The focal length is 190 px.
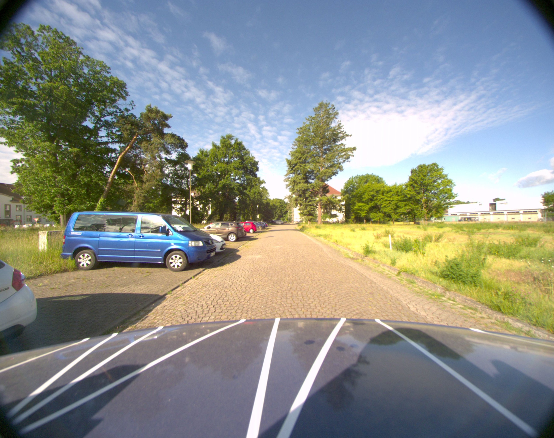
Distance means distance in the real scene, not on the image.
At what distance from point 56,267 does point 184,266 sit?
396cm

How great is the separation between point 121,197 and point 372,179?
66088 mm

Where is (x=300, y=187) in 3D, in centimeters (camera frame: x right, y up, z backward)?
(514, 761, -4446)

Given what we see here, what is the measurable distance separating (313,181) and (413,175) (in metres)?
23.1

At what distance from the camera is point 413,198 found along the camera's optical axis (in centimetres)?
3790

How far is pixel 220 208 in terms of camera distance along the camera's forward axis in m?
53.8

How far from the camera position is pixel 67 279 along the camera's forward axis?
588cm

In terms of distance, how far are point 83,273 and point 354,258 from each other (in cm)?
1018

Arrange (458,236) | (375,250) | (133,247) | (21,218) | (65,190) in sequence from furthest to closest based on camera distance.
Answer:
(21,218), (65,190), (458,236), (375,250), (133,247)

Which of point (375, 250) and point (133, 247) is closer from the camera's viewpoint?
point (133, 247)

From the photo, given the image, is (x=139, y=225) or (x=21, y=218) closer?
(x=139, y=225)

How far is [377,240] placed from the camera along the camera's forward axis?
14506 millimetres

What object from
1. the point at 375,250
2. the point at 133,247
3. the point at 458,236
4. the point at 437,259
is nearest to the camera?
the point at 133,247

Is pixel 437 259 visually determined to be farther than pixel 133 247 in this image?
Yes

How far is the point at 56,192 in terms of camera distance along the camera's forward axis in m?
25.5

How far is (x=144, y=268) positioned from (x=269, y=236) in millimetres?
13749

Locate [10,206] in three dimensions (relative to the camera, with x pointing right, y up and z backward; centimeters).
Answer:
(-9531, 514, -6925)

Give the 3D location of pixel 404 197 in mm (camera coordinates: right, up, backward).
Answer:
(25203, 4786, -38839)

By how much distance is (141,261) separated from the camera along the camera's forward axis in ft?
20.4

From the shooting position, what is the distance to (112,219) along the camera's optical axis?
6.42 metres

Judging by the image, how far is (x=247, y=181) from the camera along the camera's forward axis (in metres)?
55.4

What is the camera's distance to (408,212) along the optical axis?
3744 cm

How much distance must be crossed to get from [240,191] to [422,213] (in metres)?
40.9
